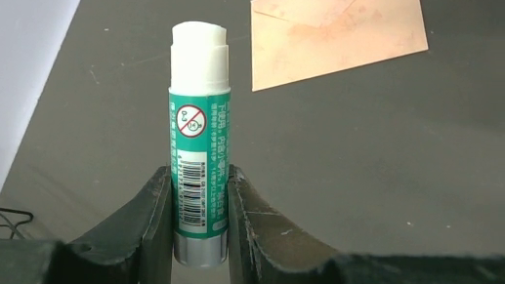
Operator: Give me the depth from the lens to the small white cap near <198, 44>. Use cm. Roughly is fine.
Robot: 11 cm
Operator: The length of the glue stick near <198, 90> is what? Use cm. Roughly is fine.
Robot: 8 cm
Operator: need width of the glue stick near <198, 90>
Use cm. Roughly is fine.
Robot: 2 cm
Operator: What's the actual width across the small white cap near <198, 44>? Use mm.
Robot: 17 mm
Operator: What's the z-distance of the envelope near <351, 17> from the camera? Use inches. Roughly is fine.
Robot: 14 in
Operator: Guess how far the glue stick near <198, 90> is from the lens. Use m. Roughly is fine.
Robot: 0.11 m
